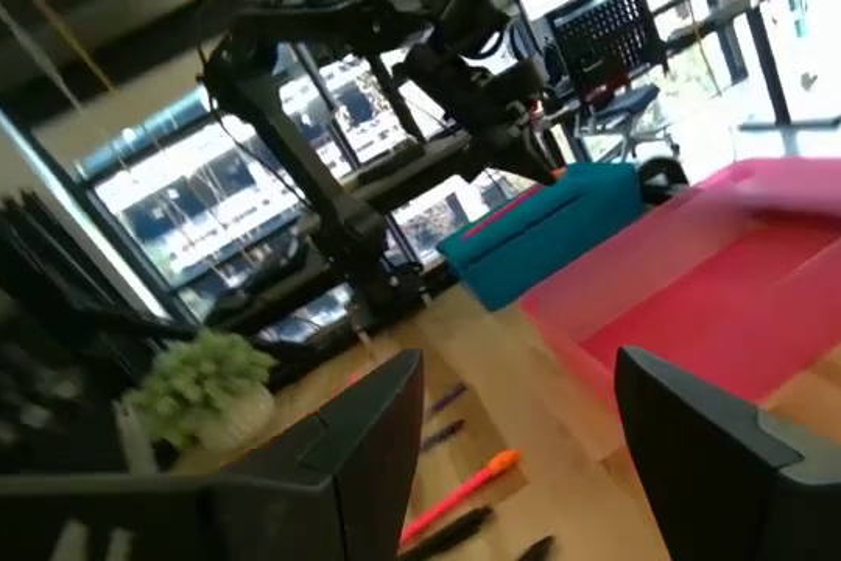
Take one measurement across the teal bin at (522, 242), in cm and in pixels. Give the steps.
Actual size ≈ 25.4 cm
Edge pixels: (461, 281), (632, 168)
Size in the image = √((632 - 461)² + (281 - 168)²) = 205 px
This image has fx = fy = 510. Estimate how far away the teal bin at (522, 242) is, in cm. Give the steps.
Depth = focal length × actual size / size in the image = 510 × 25.4 / 205 = 63.2 cm
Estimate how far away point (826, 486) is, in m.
0.053
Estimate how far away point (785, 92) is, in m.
3.179
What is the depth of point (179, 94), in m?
3.032
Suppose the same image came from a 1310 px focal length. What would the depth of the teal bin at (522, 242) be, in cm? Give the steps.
Depth = focal length × actual size / size in the image = 1310 × 25.4 / 205 = 162.3 cm
